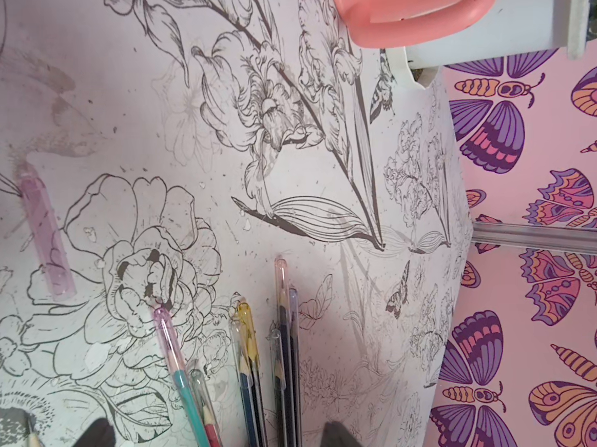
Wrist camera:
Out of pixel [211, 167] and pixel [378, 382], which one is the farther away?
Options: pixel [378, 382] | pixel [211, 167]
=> pixel [378, 382]
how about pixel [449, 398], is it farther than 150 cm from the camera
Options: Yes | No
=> No
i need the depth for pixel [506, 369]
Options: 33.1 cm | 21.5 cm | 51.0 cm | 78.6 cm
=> 78.6 cm
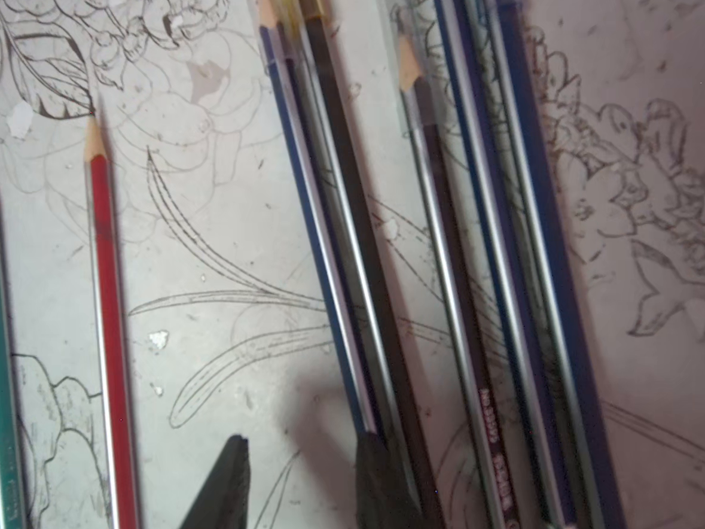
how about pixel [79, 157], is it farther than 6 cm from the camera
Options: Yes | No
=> Yes
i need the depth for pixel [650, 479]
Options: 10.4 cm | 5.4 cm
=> 10.4 cm
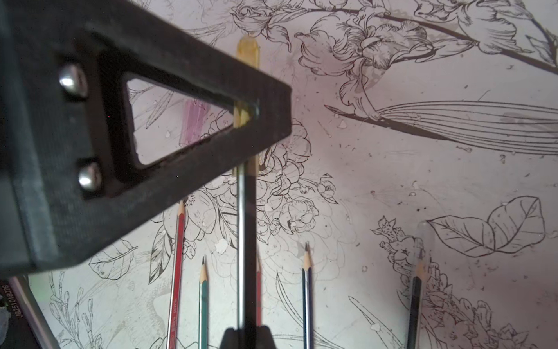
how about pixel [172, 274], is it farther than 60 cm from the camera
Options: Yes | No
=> No
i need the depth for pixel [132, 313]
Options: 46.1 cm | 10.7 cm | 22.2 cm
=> 22.2 cm
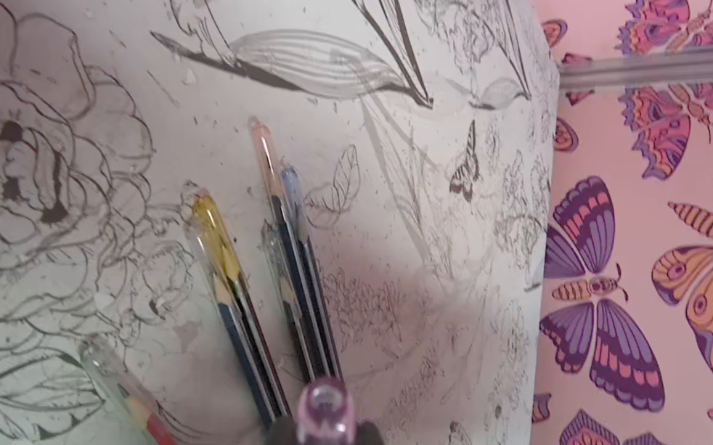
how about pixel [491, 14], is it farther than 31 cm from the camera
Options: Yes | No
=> Yes
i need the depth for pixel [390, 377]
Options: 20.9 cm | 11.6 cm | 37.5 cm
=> 37.5 cm
